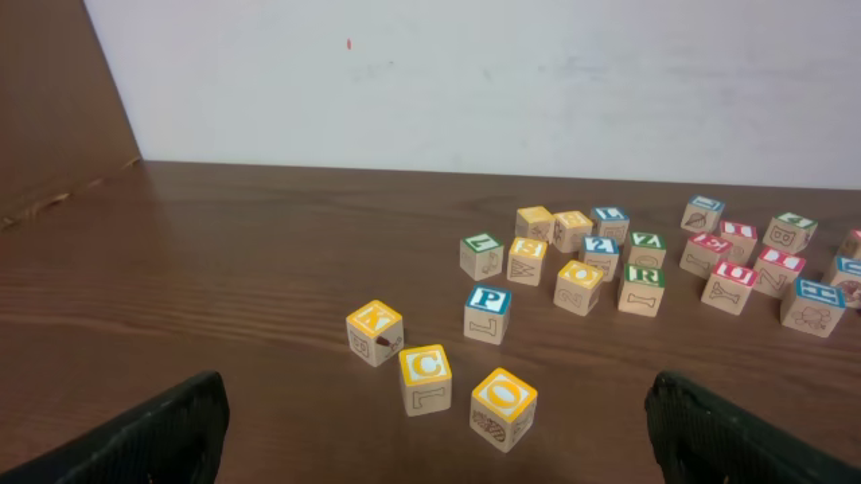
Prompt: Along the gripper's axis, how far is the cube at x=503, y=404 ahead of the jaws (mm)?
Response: Around 115 mm forward.

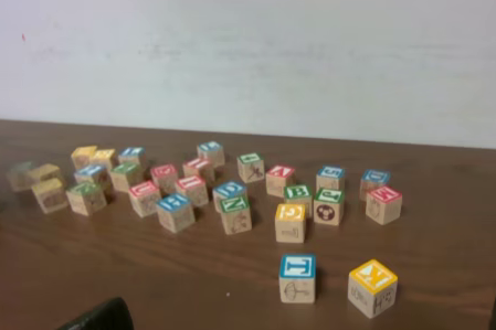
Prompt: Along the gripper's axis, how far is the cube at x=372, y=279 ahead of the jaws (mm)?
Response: Around 168 mm forward.

